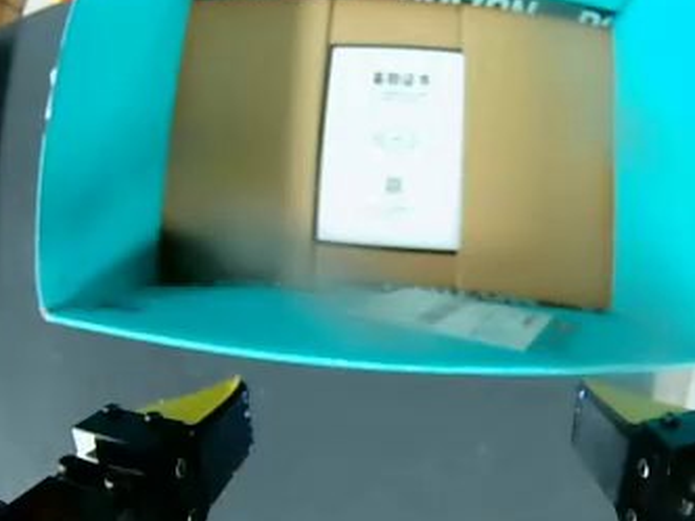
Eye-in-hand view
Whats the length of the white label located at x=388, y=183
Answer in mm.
close to 161 millimetres
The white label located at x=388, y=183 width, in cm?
Close to 10.9 centimetres.
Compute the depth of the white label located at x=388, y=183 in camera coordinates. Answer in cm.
Approximately 34.5 centimetres.
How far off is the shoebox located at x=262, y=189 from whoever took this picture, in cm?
Close to 34.3 centimetres.
